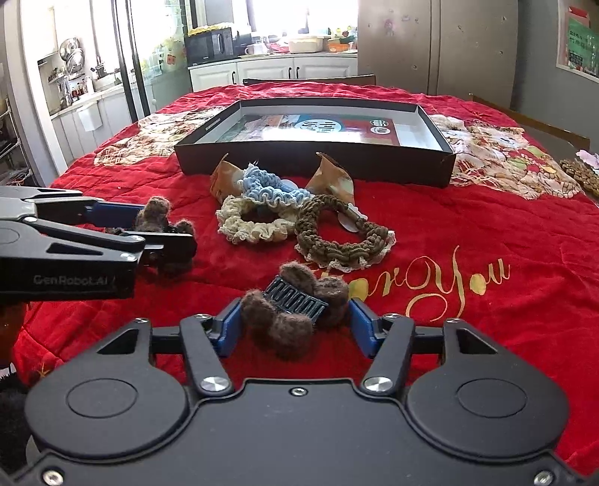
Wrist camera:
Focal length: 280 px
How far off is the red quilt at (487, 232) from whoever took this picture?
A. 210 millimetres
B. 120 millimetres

A

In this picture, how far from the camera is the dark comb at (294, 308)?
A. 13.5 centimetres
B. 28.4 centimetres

A

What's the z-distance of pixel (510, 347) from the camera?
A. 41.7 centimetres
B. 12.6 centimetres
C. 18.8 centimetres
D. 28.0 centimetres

B

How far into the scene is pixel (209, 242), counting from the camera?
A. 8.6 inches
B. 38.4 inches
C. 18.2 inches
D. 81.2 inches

A

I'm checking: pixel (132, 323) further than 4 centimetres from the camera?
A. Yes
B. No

A

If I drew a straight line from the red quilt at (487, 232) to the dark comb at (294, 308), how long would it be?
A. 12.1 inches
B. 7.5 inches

B

